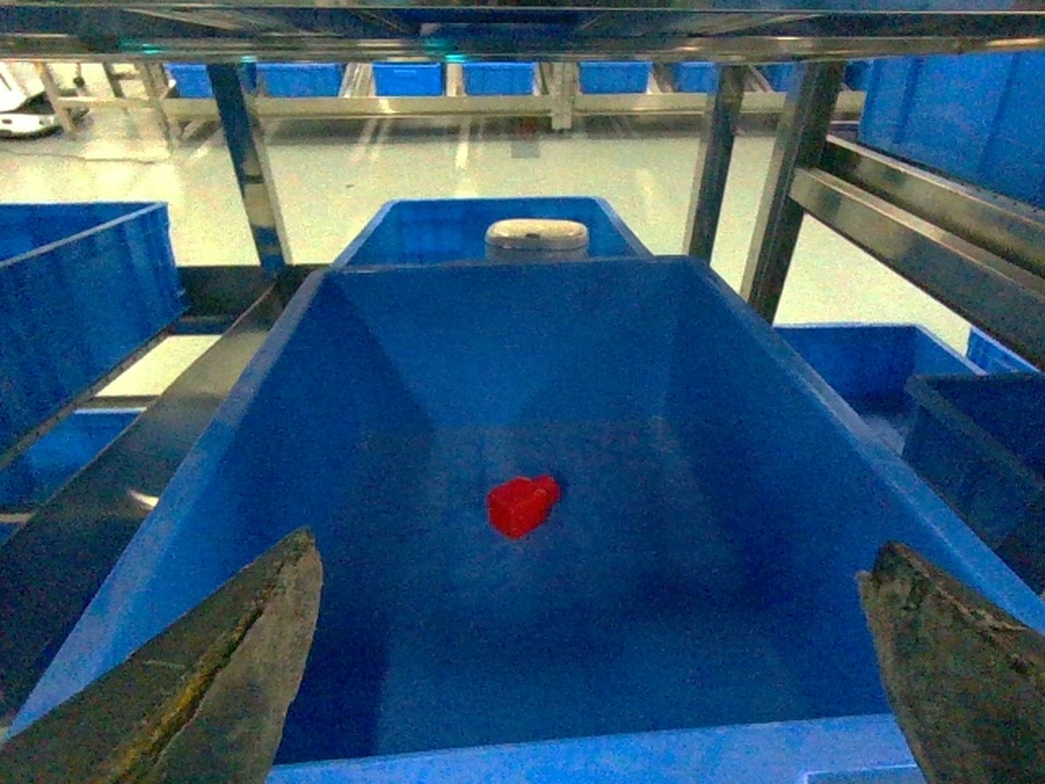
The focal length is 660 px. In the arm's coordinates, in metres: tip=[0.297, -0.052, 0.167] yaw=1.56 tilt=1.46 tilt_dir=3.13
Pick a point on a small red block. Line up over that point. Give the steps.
Small red block: pixel (520, 505)
Going straight down, the gripper lands: below the image
Error right in the image ≈ -0.023 m
Error up in the image ≈ 0.298 m
Image right, in the arm's axes = (cos(yaw), sin(yaw)) = (cos(1.56), sin(1.56)) = (0.011, 1.000)
Image up, in the arm's axes = (-sin(yaw), cos(yaw)) = (-1.000, 0.011)
Move = error right · image right + error up · image up = -0.023 · (0.011, 1.000) + 0.298 · (-1.000, 0.011) = (-0.298, -0.020) m
Target = tip + move = (0.297, -0.052) + (-0.298, -0.020) = (-0.001, -0.072) m
Distance to move = √((-0.298)² + (-0.020)²) = 0.299 m
Lined up already (within 0.02 m)? 0.299 ≥ 0.02, so no
